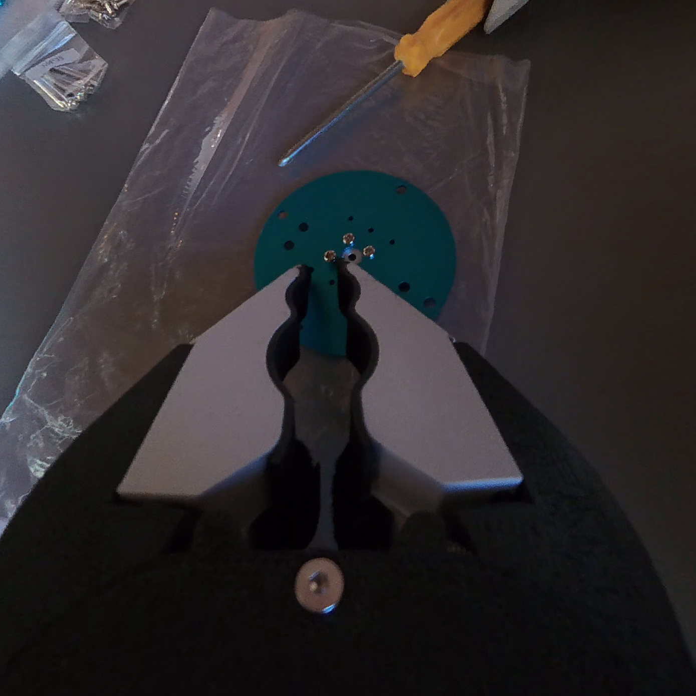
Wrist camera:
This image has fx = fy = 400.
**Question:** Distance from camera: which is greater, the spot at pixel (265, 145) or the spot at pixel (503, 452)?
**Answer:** the spot at pixel (265, 145)

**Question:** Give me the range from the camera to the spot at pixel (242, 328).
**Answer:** ~9.9 centimetres

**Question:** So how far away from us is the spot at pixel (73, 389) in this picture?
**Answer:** ~16.1 centimetres

